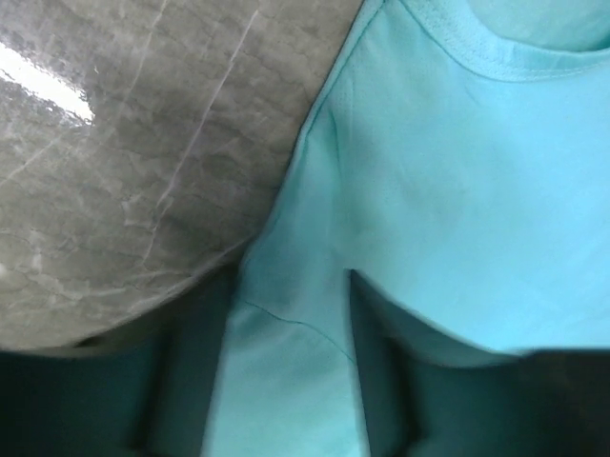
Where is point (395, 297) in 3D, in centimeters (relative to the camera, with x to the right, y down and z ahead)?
(4.7, 3.4, 19.1)

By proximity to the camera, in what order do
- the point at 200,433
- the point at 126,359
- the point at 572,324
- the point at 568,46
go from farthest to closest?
the point at 572,324, the point at 568,46, the point at 200,433, the point at 126,359

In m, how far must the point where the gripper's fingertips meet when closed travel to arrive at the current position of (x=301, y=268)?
0.015

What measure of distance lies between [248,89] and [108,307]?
0.318ft

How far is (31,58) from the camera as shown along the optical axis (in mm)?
100

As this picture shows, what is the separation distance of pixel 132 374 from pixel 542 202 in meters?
0.203

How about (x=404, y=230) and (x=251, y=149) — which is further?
(x=404, y=230)

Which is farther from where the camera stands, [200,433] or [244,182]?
[244,182]

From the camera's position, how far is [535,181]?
18.3cm

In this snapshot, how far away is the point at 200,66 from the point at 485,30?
0.105m

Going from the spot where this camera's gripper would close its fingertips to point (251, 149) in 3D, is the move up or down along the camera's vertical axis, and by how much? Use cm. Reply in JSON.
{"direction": "up", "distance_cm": 4.6}

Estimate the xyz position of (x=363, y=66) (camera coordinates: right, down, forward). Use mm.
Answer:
(21, -58, 130)

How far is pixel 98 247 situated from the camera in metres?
0.130

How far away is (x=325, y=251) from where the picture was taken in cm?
16.3

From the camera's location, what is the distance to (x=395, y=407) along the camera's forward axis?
73mm

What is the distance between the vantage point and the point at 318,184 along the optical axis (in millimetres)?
146

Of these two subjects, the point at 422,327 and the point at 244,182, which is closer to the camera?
the point at 422,327

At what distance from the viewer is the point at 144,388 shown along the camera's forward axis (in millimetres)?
71

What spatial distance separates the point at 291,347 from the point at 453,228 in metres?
0.099

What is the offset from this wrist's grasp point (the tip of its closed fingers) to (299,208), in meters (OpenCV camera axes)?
(0.004, -0.026, -0.001)

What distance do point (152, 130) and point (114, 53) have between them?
2.3 centimetres

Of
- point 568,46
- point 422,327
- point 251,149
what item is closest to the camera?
point 422,327

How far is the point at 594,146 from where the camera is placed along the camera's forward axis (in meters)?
0.184

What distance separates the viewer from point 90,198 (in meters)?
0.122

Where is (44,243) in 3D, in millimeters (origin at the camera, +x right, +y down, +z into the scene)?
(-87, 4, 124)

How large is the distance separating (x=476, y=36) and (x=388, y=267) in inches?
4.00

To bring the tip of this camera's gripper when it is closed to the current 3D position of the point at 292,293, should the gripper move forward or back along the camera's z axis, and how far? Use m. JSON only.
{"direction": "forward", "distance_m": 0.019}
